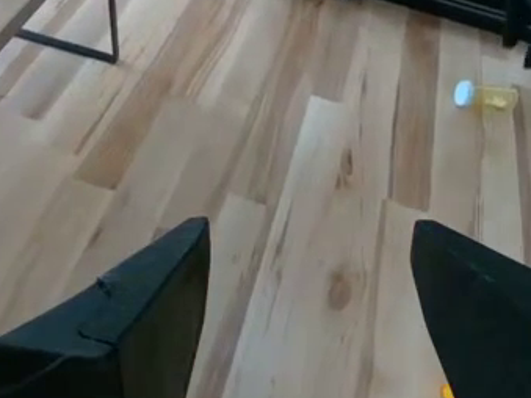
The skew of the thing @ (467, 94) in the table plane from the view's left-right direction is 4°.
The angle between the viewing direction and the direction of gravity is 33°.
